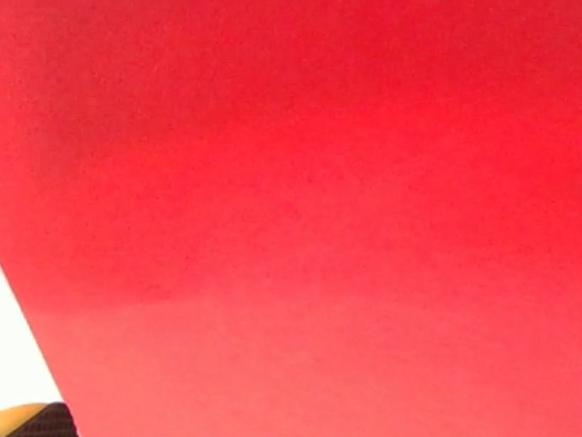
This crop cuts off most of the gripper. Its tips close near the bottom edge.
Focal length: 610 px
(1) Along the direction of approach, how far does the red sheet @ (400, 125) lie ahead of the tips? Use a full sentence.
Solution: The remaining forward travel before the fingers are even with the red sheet @ (400, 125) is 18 mm.
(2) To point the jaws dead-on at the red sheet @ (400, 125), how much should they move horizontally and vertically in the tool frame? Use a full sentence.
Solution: Aligning the claw with the red sheet @ (400, 125) in the gripper's frame takes 4 mm right and 43 mm up.
